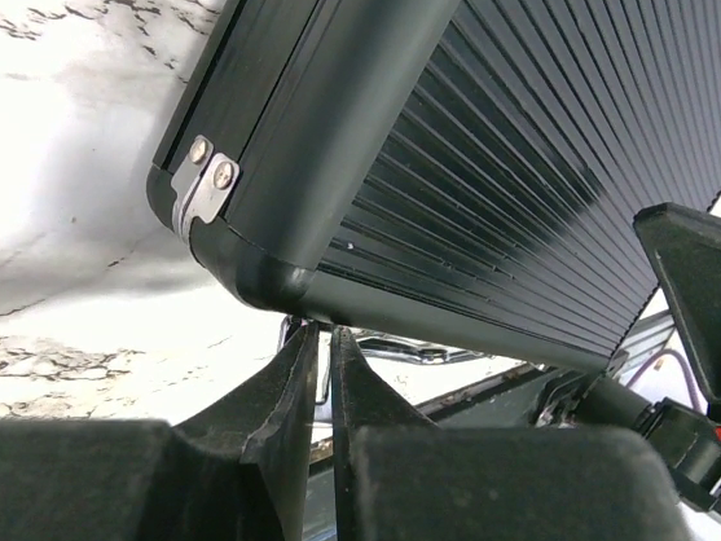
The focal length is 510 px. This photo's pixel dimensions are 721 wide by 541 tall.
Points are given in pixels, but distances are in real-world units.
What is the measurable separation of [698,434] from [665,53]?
0.398m

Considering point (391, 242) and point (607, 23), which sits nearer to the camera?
point (391, 242)

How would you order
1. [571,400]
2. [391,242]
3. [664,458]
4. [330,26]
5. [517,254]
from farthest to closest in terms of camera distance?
1. [571,400]
2. [664,458]
3. [517,254]
4. [391,242]
5. [330,26]

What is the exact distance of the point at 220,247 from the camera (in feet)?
0.345

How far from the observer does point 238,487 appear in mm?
50

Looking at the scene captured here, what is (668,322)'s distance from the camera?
2.301 ft

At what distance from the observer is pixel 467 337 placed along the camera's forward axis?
0.168 meters

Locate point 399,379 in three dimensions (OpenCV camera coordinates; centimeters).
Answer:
(2.2, 6.2, 28.9)

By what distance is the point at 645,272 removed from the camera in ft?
0.928

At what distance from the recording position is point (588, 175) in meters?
0.181

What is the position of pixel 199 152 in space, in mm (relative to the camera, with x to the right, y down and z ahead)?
(-37, -27, 116)

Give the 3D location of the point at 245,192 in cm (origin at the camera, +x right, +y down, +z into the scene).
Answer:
(-2.4, -1.6, 10.3)

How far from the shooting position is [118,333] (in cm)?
15.7

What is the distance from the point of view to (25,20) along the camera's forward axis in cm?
10.7

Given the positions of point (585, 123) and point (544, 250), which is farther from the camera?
point (544, 250)

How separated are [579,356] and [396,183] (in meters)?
0.197

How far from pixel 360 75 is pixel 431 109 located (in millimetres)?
21

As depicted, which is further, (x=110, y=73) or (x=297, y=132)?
(x=110, y=73)

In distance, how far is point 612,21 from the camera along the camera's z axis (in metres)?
0.147

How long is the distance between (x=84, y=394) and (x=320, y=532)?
0.204m

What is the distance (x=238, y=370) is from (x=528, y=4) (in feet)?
0.517

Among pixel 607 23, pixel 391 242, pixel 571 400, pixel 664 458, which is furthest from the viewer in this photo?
pixel 571 400

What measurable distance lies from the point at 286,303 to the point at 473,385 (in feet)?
0.939
